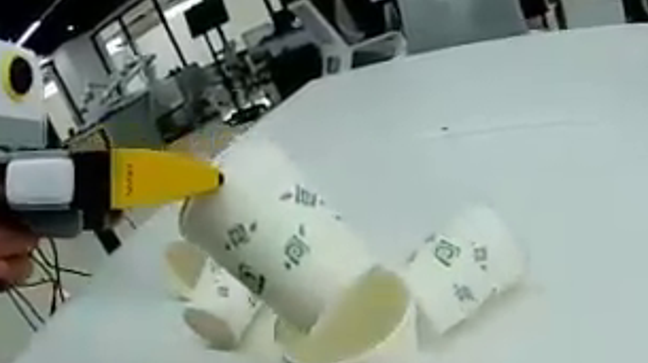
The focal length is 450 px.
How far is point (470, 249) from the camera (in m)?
0.28
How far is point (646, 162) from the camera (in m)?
0.36
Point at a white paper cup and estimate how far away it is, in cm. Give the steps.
Pixel: (222, 308)
Opposite edges: (193, 293), (248, 324)
Size in the image = sqrt((248 - 193)**2 + (324 - 293)**2) = 63 px
True size ~ 5.4 cm
Distance from the camera = focal length * true size / size in the image = 450 * 5.4 / 63 = 38.6 cm
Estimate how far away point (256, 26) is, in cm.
478.8
